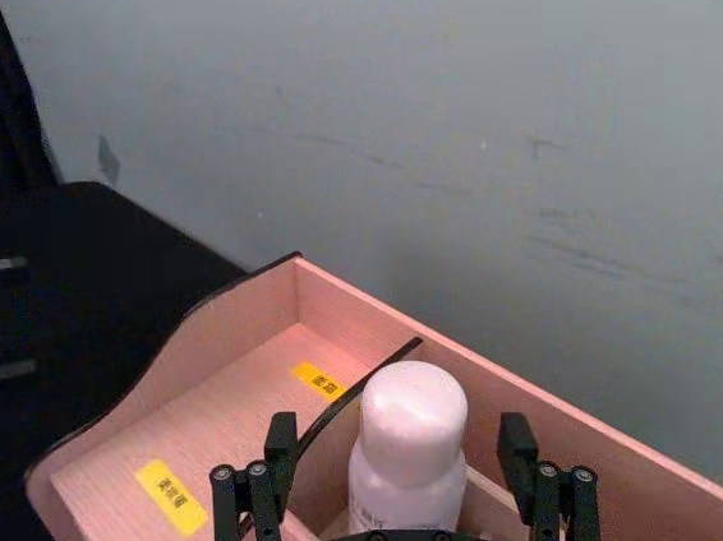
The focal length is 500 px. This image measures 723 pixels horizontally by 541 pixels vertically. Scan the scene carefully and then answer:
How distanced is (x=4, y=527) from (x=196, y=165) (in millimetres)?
367

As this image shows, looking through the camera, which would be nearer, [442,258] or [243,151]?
[442,258]

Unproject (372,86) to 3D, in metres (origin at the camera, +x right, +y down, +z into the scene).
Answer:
(0.008, -0.128, 0.348)

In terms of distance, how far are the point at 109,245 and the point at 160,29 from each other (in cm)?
26.2

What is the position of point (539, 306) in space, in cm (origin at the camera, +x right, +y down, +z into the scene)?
(11.9, 2.4, 33.3)

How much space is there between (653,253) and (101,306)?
491mm

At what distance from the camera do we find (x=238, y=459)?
27.0 cm

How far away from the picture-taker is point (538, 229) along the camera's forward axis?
1.014 feet

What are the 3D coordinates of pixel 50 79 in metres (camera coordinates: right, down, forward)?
(-0.448, -0.276, 0.730)

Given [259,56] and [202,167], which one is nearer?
[259,56]

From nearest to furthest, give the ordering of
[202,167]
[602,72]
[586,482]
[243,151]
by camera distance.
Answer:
1. [586,482]
2. [602,72]
3. [243,151]
4. [202,167]

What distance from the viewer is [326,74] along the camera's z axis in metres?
0.371

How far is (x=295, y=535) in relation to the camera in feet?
0.704

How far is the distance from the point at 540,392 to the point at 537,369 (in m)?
0.126

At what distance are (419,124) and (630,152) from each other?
134 millimetres

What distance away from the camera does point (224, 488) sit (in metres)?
0.133

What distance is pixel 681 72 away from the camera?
22.5cm

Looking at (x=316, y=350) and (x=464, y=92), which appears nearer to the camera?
(x=464, y=92)

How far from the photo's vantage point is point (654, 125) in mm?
241

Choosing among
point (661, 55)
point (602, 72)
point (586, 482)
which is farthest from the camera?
point (602, 72)

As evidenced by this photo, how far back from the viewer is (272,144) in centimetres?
45.0

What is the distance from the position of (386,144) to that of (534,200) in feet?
0.382

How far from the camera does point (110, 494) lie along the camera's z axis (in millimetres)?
253
